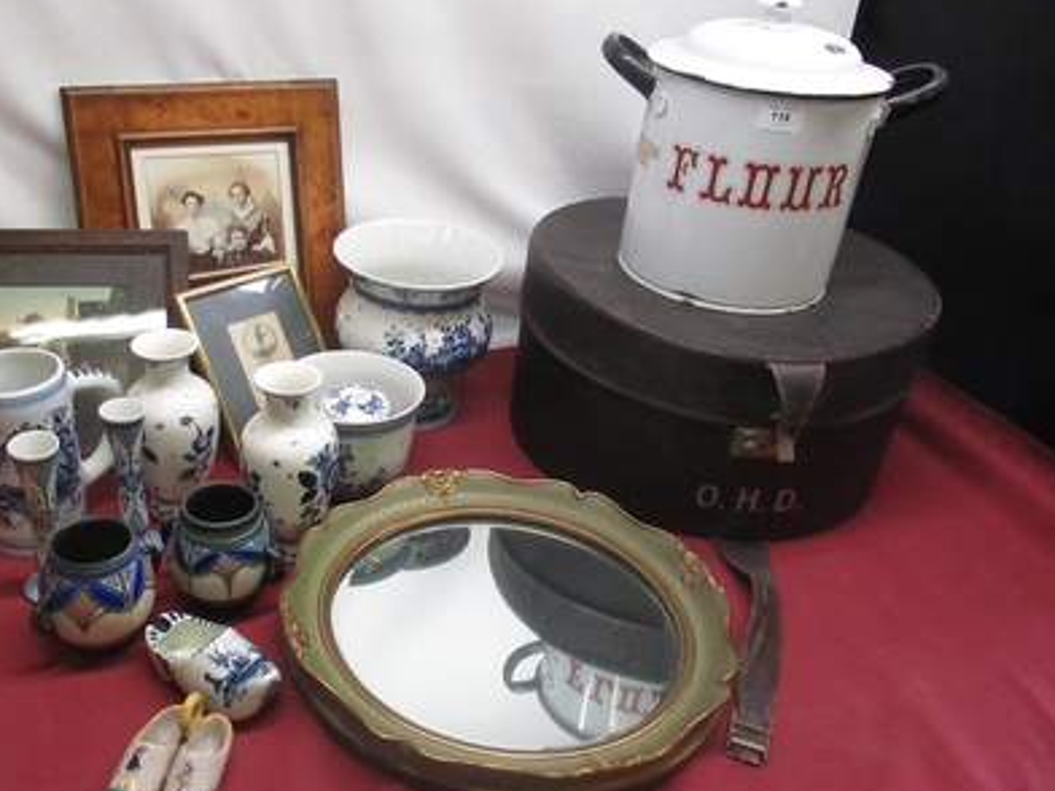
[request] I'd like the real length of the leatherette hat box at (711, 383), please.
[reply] 39 centimeters
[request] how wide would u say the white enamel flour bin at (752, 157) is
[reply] 28 centimeters
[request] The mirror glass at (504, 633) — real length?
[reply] 33 centimeters
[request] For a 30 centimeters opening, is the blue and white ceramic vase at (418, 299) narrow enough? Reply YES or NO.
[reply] YES
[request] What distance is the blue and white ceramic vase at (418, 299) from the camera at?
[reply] 151 centimeters
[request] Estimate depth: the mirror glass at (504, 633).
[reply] 133 centimeters
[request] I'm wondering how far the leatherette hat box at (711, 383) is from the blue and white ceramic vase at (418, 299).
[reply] 33 centimeters
